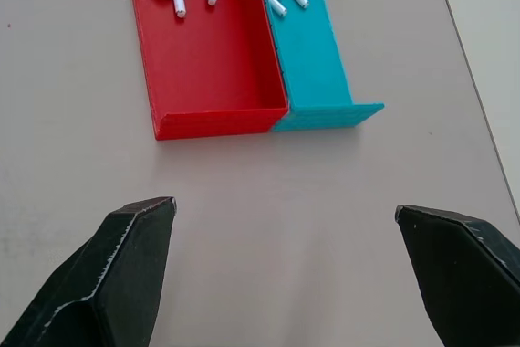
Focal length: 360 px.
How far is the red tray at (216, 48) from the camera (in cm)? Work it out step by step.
Physical size ~ 7.8 cm
Edge pixels: (143, 60), (272, 39)
Size in pixels = sqrt((272 - 143)**2 + (60 - 39)**2) = 131 px
Distance from the camera = focal length * physical size / size in pixels = 360 * 7.8 / 131 = 21.4 cm
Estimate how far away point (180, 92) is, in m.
0.21
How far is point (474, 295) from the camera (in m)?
0.07
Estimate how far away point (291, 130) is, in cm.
23.5
